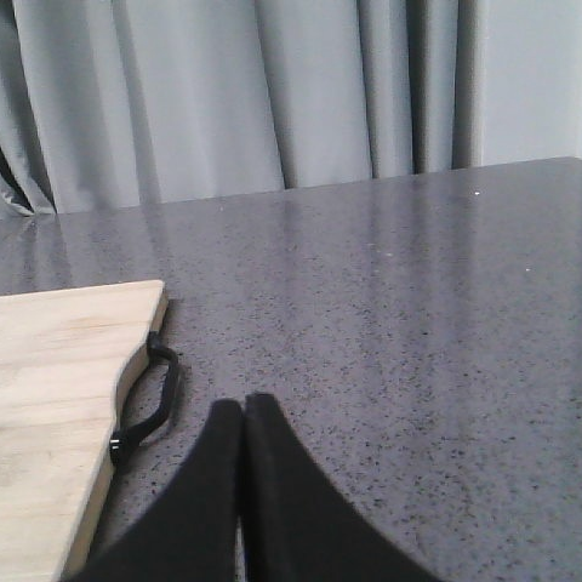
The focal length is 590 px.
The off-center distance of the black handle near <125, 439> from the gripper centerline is 55 mm left.
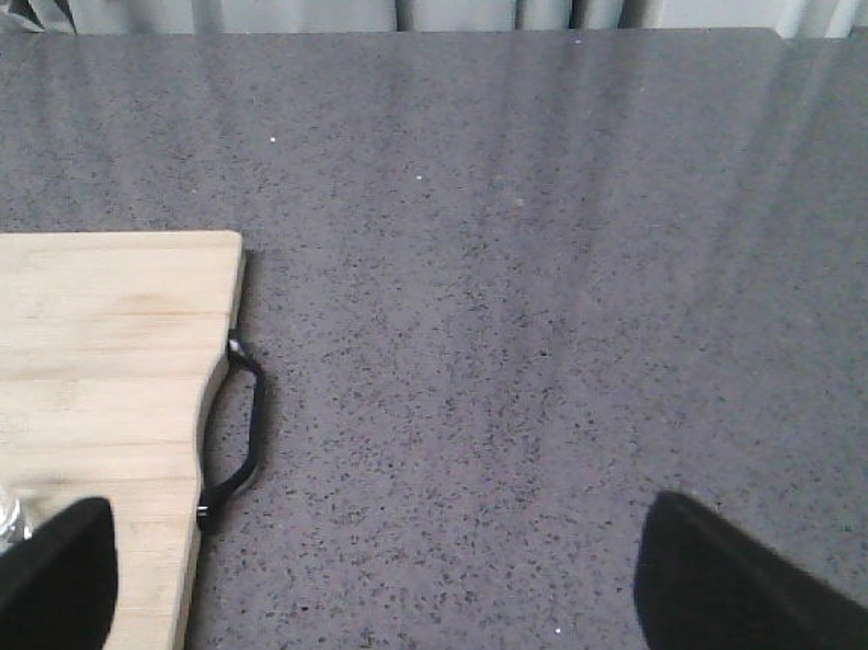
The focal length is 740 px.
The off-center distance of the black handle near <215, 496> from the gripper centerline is 73 mm left.
